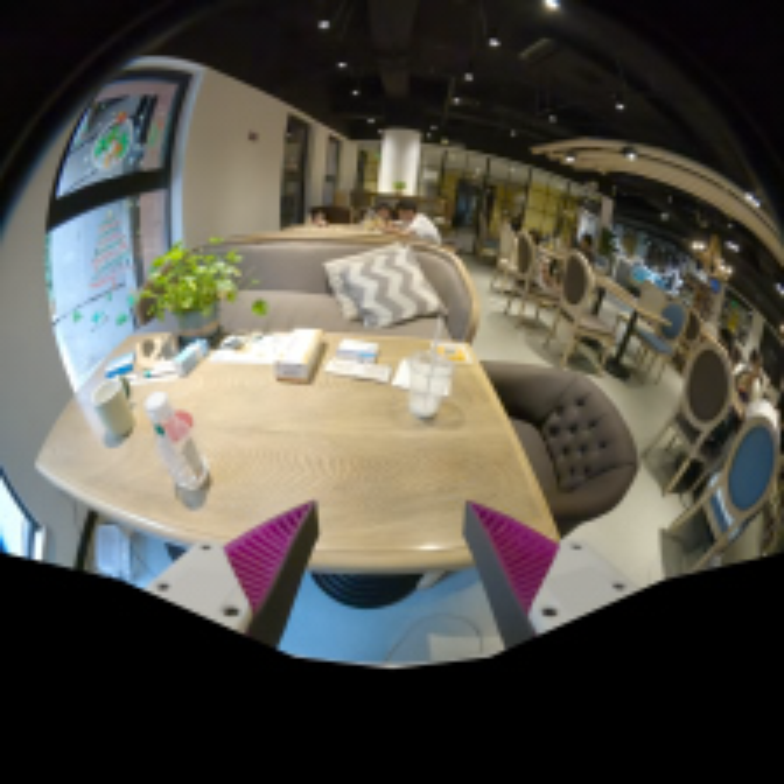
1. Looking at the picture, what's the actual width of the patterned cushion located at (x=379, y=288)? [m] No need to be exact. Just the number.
0.43
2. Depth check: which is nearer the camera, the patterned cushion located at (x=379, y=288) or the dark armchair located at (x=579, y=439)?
dark armchair
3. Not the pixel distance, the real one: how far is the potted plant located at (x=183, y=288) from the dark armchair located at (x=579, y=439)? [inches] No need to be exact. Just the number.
47
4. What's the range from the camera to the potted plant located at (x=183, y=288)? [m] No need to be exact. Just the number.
0.60
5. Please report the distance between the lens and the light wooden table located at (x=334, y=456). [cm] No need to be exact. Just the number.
49
